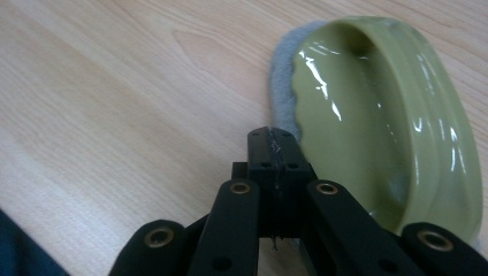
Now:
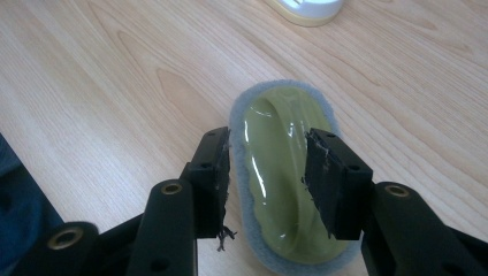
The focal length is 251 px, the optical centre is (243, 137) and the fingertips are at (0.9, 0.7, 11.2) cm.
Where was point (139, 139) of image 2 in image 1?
[169, 124]
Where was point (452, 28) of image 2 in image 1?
out of view
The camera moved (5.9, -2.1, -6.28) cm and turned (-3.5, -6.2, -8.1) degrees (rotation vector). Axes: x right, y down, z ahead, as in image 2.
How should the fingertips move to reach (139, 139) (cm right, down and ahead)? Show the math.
In image 1: (169, 124)
Lens distortion: small
With the camera's turn undone = (169, 124) rotated by (3.5, 6.2, 8.1) degrees = (201, 101)
Shift in x = 201 - 139 = 62 px
Pixels from centre = 201 - 243 = -42 px
Depth = (focal length × move right - pixels from centre × move ahead) / shift = (251 × 5.9 - (-42) × (-6.28)) / 62 = (1480.9 - 263.76) / 62 = 1217.14 / 62 = 19.6 cm
Right of the camera = (x - centre x) × depth / focal length = (139 - 243) × 19.6 / 251 = -8.1 cm
Down from the camera = (y - centre y) × depth / focal length = (139 - 137) × 19.6 / 251 = 0.2 cm
From the fingertips = (right, down, depth) - fingertips = (-8.1, 0.2, 19.6) - (0.9, 0.7, 11.2) = (-9.0, -0.5, 8.4) cm
Between the fingers? no
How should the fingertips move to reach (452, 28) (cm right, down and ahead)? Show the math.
In image 1: out of view, so can't triangulate
Depth ≈ 24.4 cm
Right of the camera ≈ 20.5 cm
Down from the camera ≈ -10.8 cm
From the fingertips = (right, down, depth) - fingertips = (20.5, -10.8, 24.4) - (0.9, 0.7, 11.2) = (19.6, -11.5, 13.2) cm
Between the fingers? no
